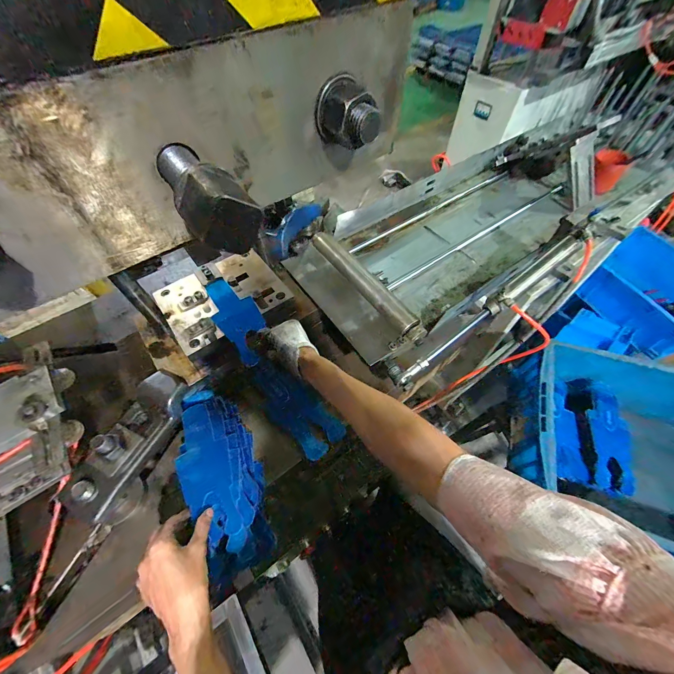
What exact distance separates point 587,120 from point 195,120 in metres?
2.121

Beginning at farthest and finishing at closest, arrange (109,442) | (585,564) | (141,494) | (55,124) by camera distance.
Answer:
(141,494) > (109,442) > (585,564) > (55,124)

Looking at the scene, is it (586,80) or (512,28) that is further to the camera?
(586,80)

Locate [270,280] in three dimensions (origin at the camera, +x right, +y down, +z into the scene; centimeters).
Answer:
(-12.0, -10.2, 53.2)

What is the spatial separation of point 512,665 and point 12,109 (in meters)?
0.416

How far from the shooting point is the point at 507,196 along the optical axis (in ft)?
2.527

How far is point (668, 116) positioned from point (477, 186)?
3.938 feet

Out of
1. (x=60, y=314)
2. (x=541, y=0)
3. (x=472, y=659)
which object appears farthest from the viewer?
(x=541, y=0)

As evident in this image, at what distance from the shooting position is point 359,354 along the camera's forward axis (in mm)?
491

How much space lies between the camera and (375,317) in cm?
52.4

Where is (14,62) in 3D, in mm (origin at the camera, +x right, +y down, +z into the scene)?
(-142, -121, 131)

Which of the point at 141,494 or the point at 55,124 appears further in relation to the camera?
the point at 141,494

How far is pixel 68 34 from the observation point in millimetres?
134

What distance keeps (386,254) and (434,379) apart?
0.657 m

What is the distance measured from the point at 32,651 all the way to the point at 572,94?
273.0cm

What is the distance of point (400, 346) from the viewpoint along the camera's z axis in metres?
0.495

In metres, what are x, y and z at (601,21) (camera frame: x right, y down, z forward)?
(0.846, -1.011, 0.949)

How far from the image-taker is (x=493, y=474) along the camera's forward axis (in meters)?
0.237

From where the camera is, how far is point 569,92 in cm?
150.8

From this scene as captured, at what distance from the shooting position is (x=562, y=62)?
123.3cm

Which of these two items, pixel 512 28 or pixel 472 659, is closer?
pixel 472 659

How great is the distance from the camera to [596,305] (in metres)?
1.190

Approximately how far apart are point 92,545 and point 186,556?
22.5 cm
